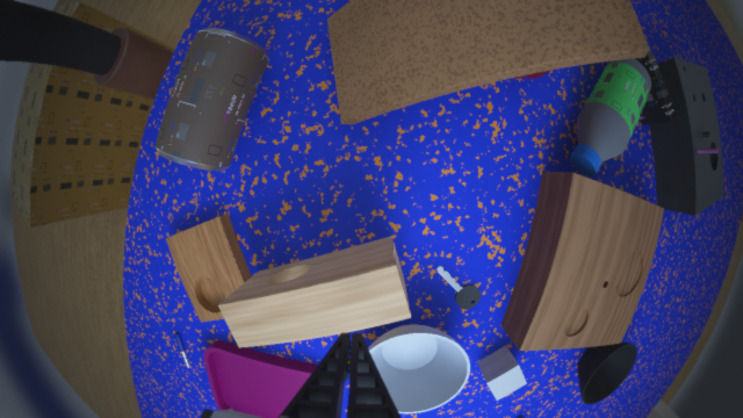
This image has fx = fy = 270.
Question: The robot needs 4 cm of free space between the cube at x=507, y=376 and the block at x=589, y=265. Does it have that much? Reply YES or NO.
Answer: NO

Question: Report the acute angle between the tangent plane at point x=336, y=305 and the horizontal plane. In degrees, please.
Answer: 0°

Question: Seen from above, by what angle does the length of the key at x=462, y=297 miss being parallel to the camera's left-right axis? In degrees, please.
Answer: 45°

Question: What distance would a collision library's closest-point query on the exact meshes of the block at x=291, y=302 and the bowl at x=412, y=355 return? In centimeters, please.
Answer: 3 cm

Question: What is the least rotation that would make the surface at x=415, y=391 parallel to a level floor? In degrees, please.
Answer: 65°

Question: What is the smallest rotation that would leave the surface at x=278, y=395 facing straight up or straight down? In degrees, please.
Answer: 0°

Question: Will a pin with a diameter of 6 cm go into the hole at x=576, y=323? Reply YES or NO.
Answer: NO

